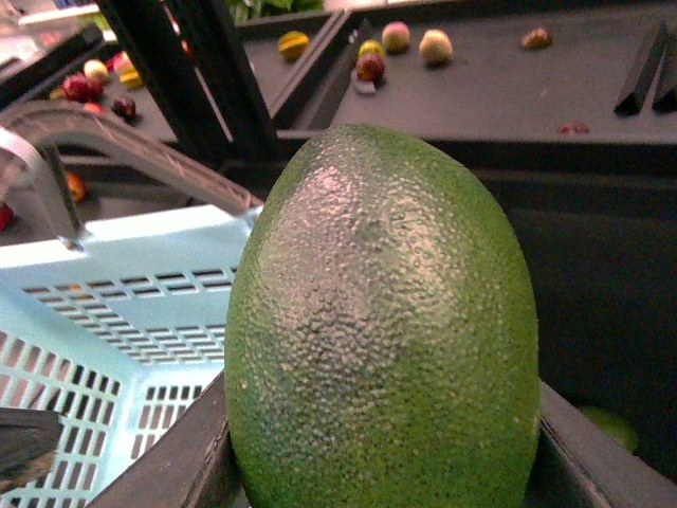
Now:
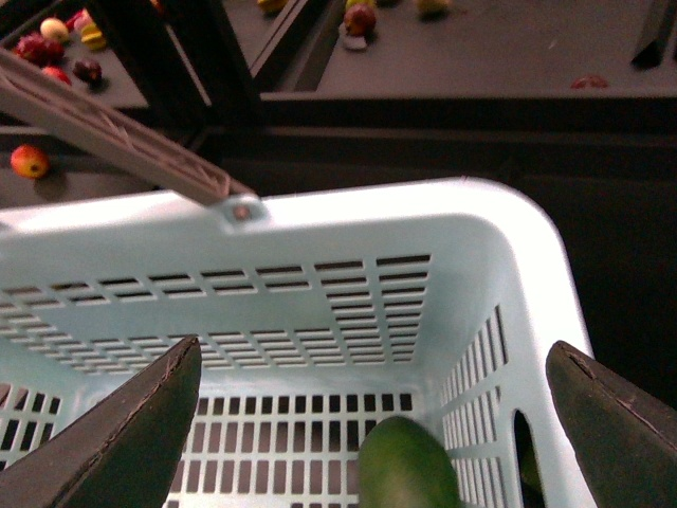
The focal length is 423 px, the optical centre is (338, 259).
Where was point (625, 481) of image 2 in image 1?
on the gripper
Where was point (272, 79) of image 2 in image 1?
[288, 119]
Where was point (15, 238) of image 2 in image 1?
[92, 241]
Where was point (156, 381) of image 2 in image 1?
on the gripper
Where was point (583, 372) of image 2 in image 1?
on the gripper
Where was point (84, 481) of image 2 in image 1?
on the gripper
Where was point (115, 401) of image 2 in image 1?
on the gripper
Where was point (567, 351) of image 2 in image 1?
on the gripper
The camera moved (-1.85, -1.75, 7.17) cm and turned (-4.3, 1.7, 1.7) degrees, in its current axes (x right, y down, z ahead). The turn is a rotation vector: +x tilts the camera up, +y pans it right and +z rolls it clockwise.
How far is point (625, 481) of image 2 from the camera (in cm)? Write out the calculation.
In image 1: it moves with the camera, so can't triangulate
Depth ≈ 7.6 cm
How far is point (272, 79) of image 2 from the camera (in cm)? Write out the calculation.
In image 1: (288, 119)
Lens distortion: small
With the camera's turn undone = (288, 119) rotated by (4.3, -1.7, -1.7) degrees = (269, 84)
Shift in y = 84 - 79 = 5 px, too small to triangulate
Depth ≈ 100.9 cm
